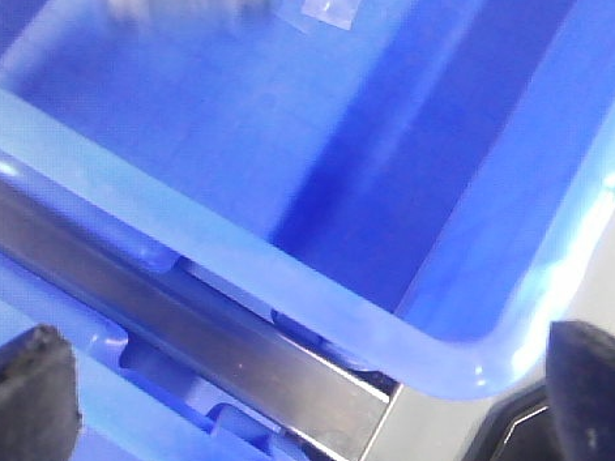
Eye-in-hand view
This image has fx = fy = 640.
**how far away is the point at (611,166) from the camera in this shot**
About 192 mm.

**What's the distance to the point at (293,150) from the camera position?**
I'd say 353 mm.

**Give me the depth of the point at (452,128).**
I'd say 359 mm.

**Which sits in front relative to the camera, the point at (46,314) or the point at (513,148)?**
The point at (46,314) is nearer.

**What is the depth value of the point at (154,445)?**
Estimated at 169 mm.

